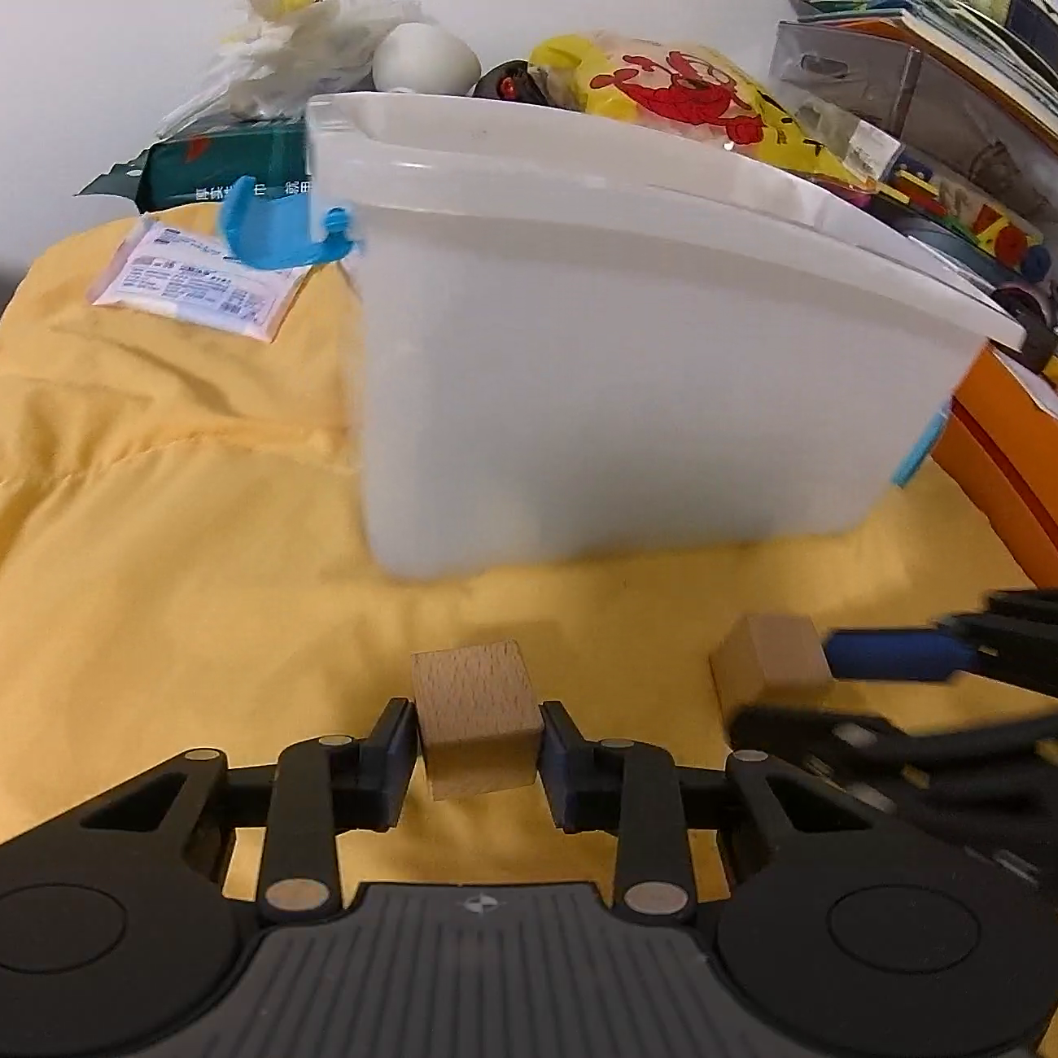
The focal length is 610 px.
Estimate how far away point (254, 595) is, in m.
0.187
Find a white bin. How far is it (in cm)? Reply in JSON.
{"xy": [639, 390], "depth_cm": 16.1}
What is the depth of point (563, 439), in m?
0.171
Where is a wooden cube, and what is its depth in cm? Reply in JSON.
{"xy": [478, 717], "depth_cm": 13.6}
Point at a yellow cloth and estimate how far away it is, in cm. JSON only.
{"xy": [110, 569], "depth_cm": 18.2}
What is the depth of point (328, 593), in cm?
19.4
